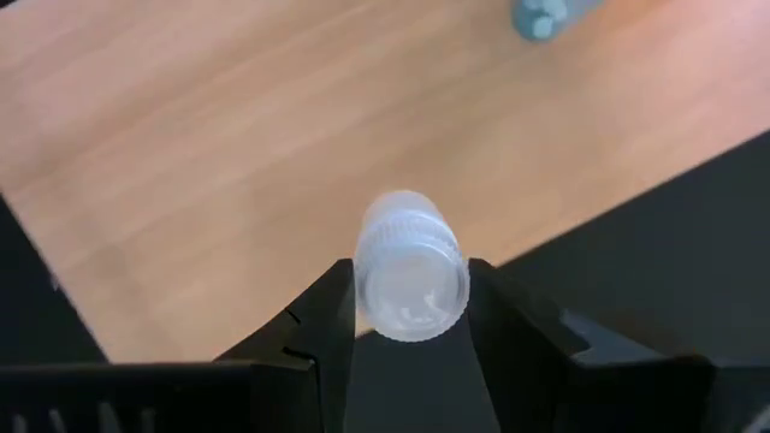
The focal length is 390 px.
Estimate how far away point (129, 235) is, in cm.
17.3
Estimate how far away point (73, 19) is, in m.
0.161
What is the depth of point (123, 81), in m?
0.165
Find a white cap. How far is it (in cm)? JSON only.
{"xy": [413, 280], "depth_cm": 10.1}
